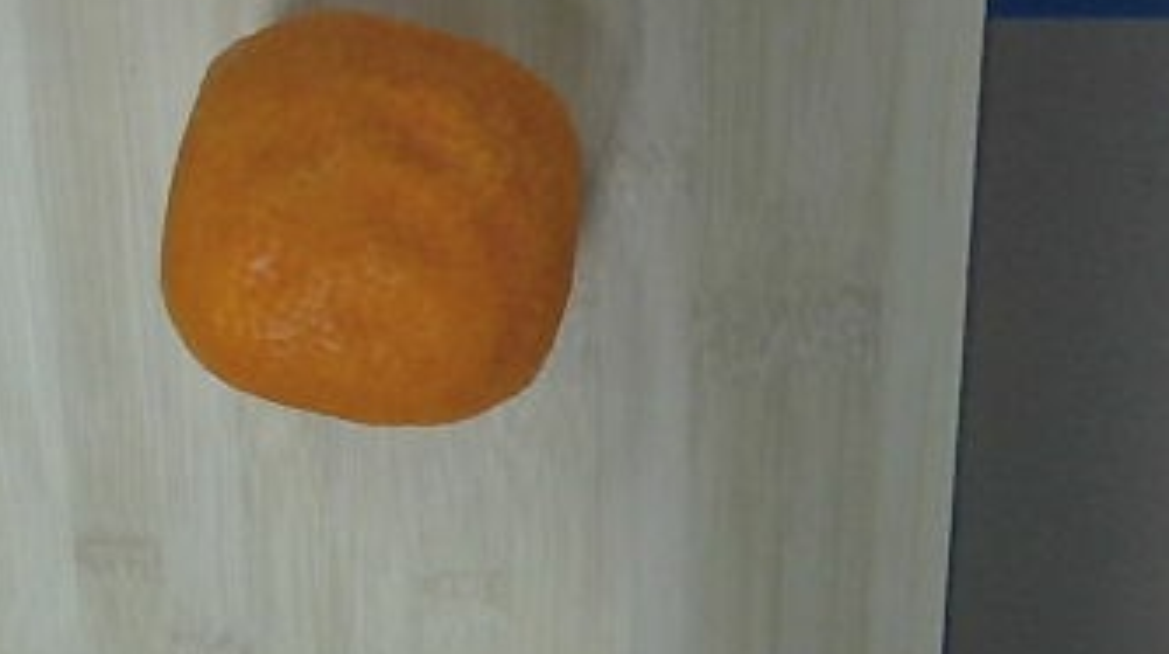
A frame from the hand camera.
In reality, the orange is 7.0 cm wide.
